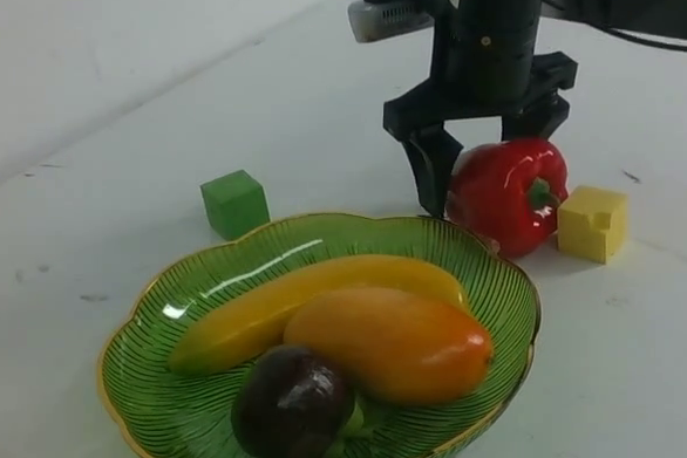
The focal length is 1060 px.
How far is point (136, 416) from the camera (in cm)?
54.5
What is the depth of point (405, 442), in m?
0.52
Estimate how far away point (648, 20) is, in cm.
112.2
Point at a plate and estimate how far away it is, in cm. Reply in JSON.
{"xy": [170, 409], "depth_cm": 56.0}
